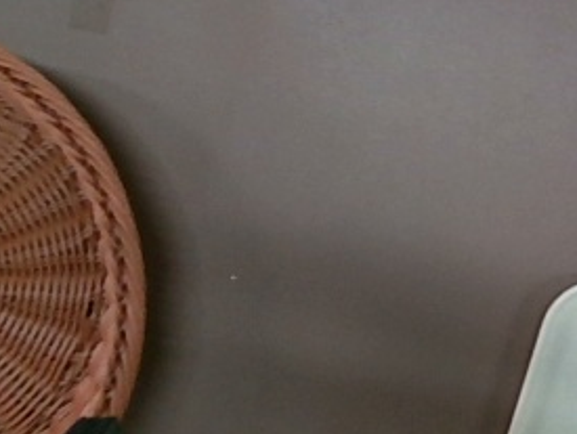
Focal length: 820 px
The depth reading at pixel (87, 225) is 18.9 in.
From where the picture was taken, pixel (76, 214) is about 18.9 in away.
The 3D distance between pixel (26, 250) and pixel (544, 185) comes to 11.5 in.
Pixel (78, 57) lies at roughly 19.2 in from the camera.
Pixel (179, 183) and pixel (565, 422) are 10.1 in apart.
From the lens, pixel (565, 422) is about 17.6 in away.
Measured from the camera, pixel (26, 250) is 19.2 in away.
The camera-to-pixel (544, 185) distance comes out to 17.4 in.
